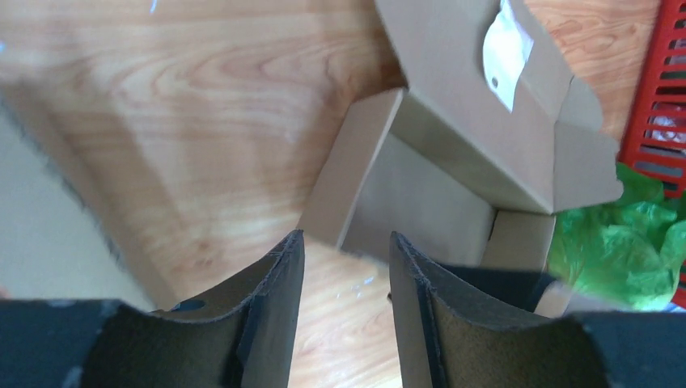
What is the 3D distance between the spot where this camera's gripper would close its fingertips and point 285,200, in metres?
0.086

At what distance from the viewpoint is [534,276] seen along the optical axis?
162 millimetres

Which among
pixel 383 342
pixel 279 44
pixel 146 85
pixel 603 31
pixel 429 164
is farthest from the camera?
pixel 603 31

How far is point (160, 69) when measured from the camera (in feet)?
0.576

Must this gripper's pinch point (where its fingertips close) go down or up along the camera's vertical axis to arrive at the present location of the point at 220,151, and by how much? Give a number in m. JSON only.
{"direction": "up", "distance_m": 0.043}

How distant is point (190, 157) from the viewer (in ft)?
0.632

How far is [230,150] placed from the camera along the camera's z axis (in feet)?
0.660

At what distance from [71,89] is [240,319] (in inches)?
6.53

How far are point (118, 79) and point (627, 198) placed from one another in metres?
0.372

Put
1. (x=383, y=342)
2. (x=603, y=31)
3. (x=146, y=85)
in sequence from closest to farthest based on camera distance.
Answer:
(x=146, y=85)
(x=383, y=342)
(x=603, y=31)

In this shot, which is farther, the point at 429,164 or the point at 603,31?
the point at 603,31

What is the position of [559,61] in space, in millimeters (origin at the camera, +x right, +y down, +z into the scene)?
(180, -116, 297)

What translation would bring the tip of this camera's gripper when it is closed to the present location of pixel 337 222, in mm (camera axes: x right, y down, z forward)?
(-5, -4, 40)

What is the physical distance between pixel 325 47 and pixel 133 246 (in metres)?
0.158

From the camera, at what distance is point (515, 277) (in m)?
0.173

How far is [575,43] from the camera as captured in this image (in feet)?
1.005

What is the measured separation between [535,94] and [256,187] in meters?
0.237

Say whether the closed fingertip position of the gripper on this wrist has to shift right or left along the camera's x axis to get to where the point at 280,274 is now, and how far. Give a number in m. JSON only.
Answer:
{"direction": "left", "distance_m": 0.017}

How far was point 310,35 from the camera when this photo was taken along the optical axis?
0.204m

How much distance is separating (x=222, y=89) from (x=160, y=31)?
0.126 feet

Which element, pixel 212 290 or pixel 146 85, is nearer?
pixel 212 290

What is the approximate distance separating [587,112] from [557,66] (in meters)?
0.063

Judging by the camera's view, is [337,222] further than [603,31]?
No

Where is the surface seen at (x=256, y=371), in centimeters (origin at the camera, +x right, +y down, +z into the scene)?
(-1.8, 3.4, 6.7)

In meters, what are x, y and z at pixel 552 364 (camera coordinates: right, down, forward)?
(0.021, 0.017, 0.036)

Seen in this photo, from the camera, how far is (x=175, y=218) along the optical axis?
0.648ft

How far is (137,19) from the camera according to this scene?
16.6 centimetres
